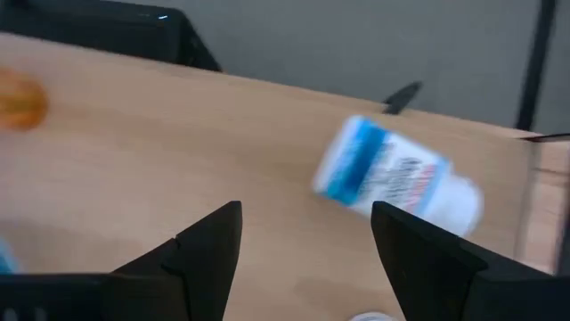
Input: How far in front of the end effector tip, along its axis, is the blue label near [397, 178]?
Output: 0.043m.
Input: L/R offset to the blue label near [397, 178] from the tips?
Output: Right by 0.050m.
